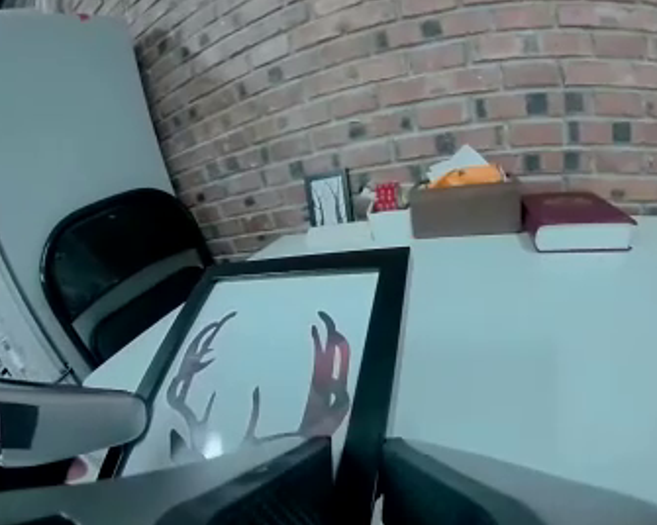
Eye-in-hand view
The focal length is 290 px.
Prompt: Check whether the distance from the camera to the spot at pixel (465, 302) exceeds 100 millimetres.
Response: yes

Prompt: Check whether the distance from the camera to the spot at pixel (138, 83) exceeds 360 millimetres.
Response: yes

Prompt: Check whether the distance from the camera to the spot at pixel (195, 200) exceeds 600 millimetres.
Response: yes

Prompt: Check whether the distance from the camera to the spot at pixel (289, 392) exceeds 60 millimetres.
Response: yes

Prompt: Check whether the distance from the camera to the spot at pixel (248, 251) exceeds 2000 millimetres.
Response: no

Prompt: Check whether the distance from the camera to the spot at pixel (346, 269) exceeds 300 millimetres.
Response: no

